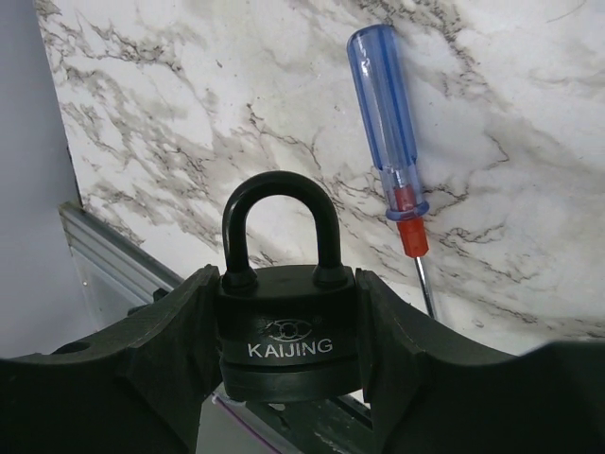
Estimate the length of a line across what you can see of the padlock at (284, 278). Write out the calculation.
Physical span: about 8.7 cm
Edges: (279, 171), (290, 401)
Apparent span = sqrt((290 - 279)^2 + (401 - 171)^2) = 230 px
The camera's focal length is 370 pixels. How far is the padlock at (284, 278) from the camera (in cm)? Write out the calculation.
Depth = focal length * physical span / apparent span = 370 * 8.7 / 230 = 14.0 cm
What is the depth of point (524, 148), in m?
0.17
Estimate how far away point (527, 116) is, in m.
0.16
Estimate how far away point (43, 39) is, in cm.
34.0
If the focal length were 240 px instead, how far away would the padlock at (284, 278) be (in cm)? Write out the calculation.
Depth = focal length * physical span / apparent span = 240 * 8.7 / 230 = 9.1 cm
